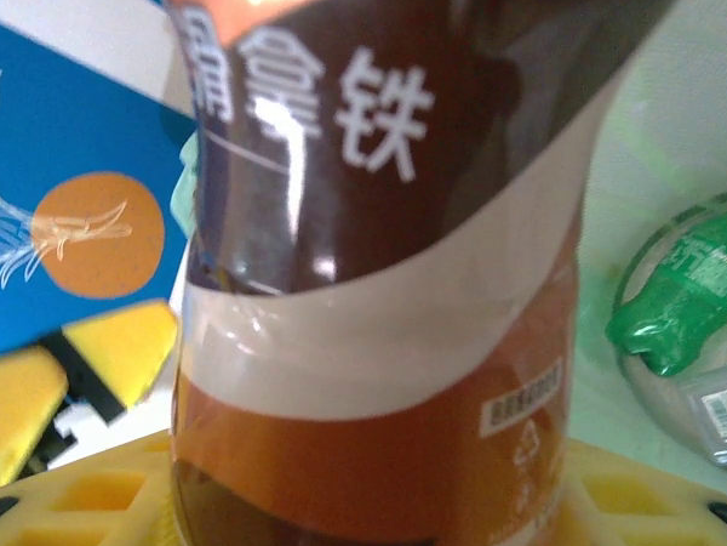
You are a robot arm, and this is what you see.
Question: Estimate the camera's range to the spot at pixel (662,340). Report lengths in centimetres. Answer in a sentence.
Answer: The camera sees the spot at pixel (662,340) at a depth of 35.1 cm.

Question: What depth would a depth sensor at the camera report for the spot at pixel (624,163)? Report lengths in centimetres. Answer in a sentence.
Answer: From the look of it, the spot at pixel (624,163) is 29.7 cm from the camera.

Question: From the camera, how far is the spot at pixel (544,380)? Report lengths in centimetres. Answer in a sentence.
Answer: In this image, the depth of the spot at pixel (544,380) is roughly 6.3 cm.

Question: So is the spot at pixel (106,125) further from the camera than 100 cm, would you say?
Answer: No

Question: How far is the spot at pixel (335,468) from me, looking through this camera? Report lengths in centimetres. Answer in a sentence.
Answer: The camera sees the spot at pixel (335,468) at a depth of 5.4 cm.

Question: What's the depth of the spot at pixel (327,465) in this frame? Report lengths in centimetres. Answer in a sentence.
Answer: From where the picture was taken, the spot at pixel (327,465) is about 5.4 cm away.

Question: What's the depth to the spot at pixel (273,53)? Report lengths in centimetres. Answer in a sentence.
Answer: The scene depth at the spot at pixel (273,53) is 5.0 cm.

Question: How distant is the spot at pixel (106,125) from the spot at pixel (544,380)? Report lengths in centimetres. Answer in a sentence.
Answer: The real-world distance between the spot at pixel (544,380) and the spot at pixel (106,125) is approximately 64.2 cm.

